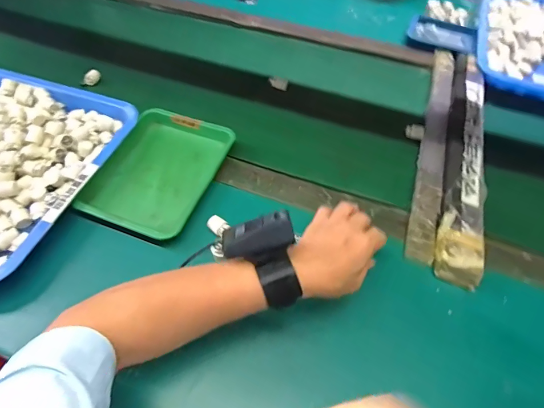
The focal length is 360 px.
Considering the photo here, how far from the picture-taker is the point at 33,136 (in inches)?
20.82

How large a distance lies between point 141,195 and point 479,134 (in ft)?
1.751

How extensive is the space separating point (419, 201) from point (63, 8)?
44.00 inches

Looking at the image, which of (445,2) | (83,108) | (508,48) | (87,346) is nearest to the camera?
(87,346)

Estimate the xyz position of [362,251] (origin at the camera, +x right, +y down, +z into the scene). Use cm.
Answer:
(9.2, 4.7, 38.3)

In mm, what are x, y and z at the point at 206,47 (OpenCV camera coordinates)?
(-146, -351, 775)

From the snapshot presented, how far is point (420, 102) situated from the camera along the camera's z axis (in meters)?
0.709

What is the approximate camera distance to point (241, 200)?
52.5 cm

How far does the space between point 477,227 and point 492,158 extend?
637mm

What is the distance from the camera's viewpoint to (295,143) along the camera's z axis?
0.799m

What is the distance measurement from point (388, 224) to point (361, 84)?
37.5 cm

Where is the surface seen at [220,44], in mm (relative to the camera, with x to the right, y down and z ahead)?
(-115, -350, 764)

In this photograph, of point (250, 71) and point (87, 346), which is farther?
point (250, 71)

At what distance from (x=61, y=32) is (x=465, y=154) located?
115.4 centimetres

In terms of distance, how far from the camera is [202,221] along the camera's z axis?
49.6 centimetres

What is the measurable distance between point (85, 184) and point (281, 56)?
19.12 inches

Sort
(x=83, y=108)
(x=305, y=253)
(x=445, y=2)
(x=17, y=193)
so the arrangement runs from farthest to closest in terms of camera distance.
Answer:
(x=445, y=2)
(x=83, y=108)
(x=17, y=193)
(x=305, y=253)

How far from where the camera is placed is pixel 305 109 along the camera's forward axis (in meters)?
0.770

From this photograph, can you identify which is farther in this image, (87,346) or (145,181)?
(145,181)

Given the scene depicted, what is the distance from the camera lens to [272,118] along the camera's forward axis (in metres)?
0.788

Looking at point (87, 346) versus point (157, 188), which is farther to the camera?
point (157, 188)

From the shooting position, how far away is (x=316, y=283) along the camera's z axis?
1.190 feet

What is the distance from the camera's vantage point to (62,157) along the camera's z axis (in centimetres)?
52.7
